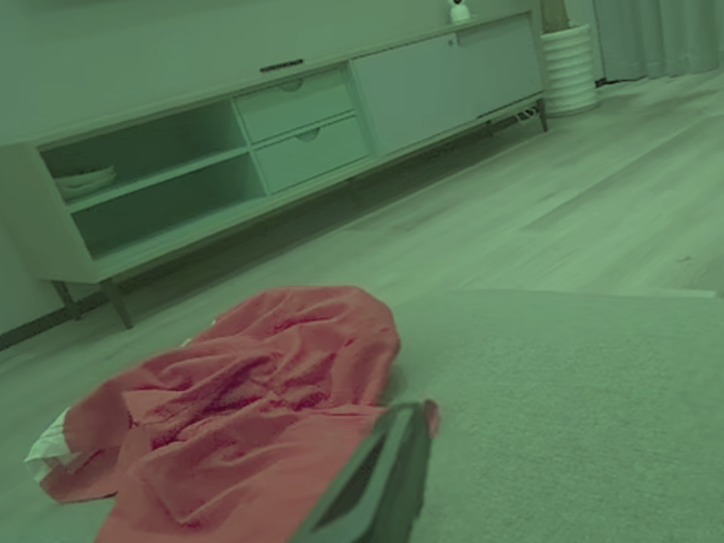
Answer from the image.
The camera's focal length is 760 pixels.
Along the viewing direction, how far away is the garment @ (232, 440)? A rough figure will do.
0.4 m.

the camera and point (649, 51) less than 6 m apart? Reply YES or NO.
YES.

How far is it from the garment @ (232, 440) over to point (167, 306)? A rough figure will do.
2.0 m.

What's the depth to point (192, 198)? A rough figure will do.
2.4 m.

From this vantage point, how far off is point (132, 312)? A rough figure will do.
2.3 m.

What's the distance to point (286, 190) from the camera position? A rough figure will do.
2.5 m.

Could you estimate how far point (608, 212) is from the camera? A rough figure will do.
1.9 m.

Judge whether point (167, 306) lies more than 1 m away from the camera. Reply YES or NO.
YES.

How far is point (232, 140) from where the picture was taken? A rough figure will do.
2.4 m.

